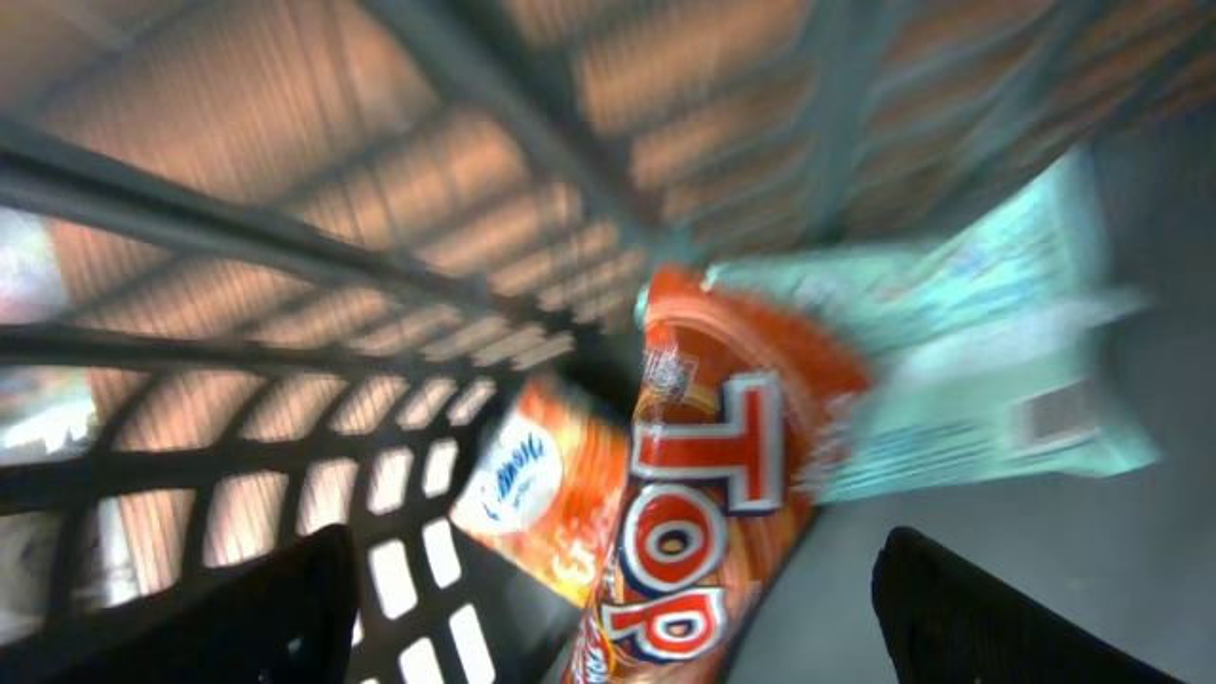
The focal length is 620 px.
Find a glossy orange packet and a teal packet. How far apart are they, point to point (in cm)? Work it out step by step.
Glossy orange packet: pixel (538, 504), depth ≈ 18.4 cm
Teal packet: pixel (973, 312), depth ≈ 14.9 cm
Gap in the image plane ≈ 12.3 cm
Depth gap = 18.4 - 14.9 = 3.5 cm
Total distance = sqrt(gap in the image plane^2 + depth gap^2) = sqrt(12.3^2 + 3.5^2) = 12.8 cm
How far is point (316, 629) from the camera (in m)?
0.08
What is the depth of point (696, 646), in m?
0.14
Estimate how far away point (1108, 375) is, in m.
0.17
